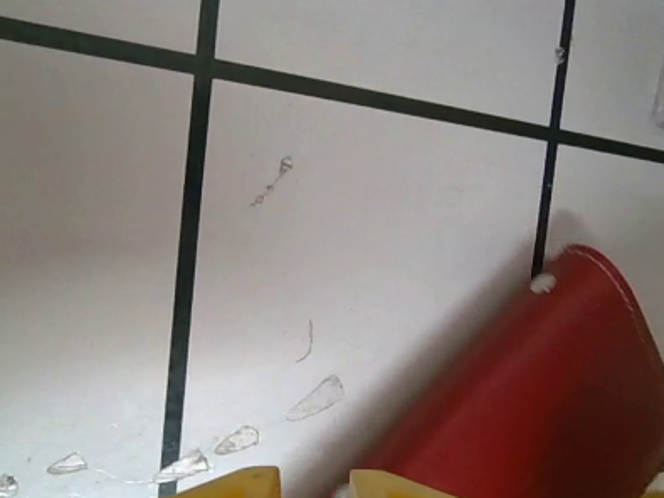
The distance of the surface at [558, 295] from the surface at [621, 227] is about 0.049 metres.
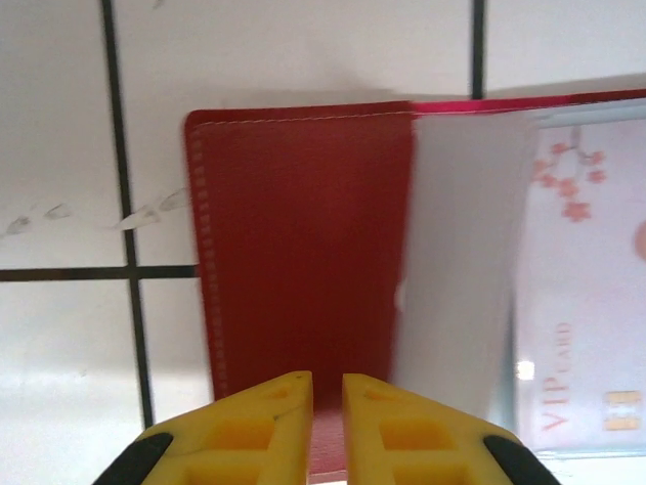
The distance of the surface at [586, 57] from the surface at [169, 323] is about 0.138 metres.
